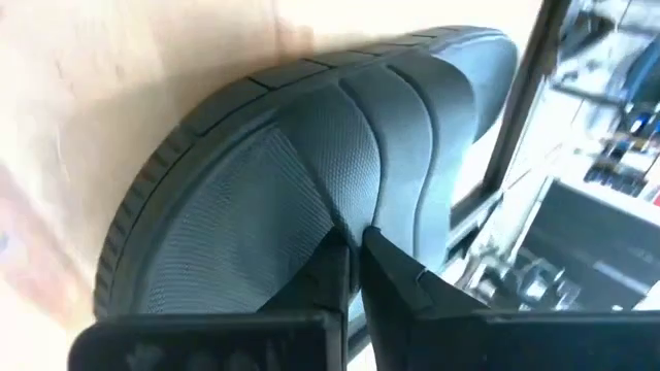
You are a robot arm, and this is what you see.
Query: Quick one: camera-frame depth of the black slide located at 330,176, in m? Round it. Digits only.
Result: 0.10
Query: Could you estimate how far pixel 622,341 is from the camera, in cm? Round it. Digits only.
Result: 4
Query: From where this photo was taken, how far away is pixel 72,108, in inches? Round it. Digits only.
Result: 3
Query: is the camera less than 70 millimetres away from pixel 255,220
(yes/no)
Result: No
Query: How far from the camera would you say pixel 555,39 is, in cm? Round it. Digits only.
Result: 25
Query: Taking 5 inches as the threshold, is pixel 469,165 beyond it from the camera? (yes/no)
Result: Yes
